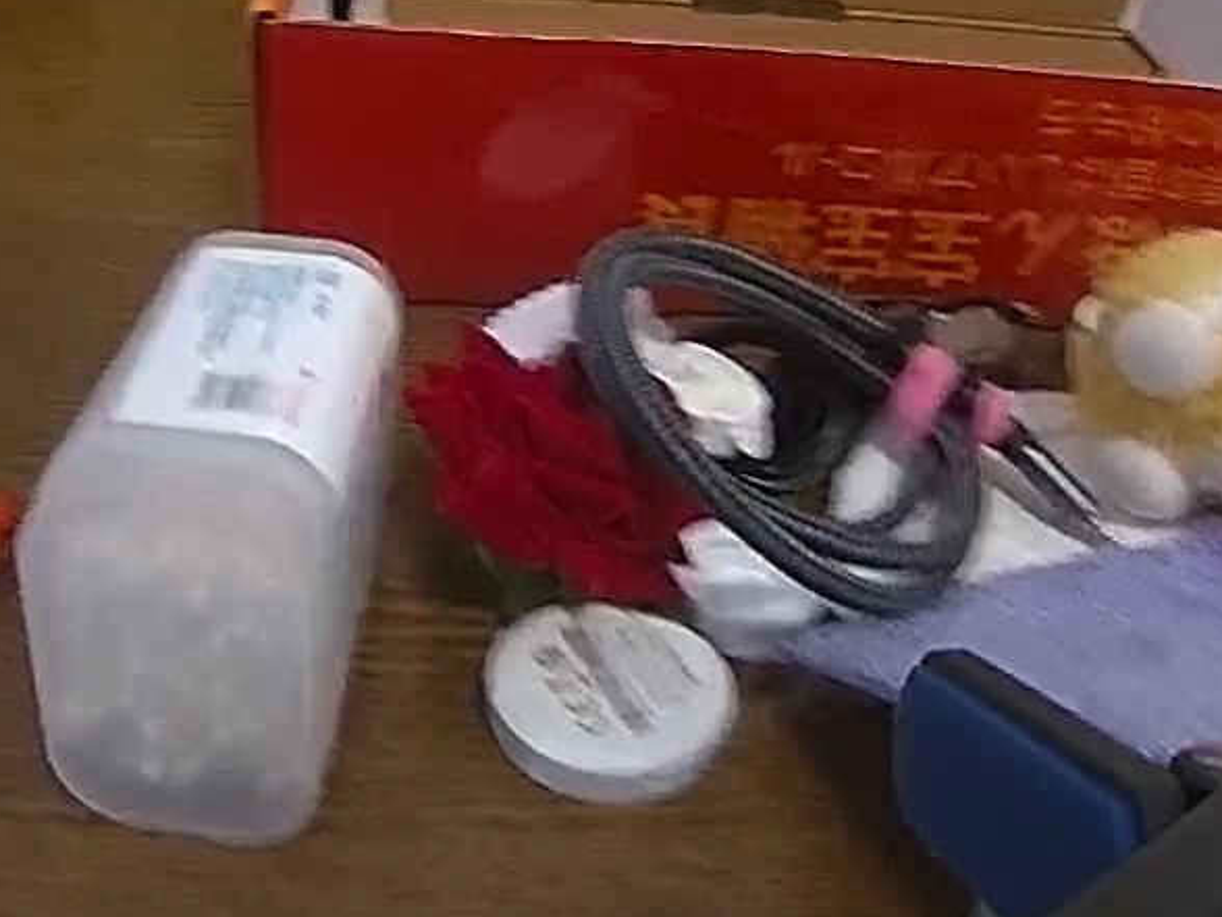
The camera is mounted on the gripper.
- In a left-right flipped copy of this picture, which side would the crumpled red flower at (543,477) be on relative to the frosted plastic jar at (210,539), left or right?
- left
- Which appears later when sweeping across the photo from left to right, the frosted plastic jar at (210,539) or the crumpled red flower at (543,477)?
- the crumpled red flower
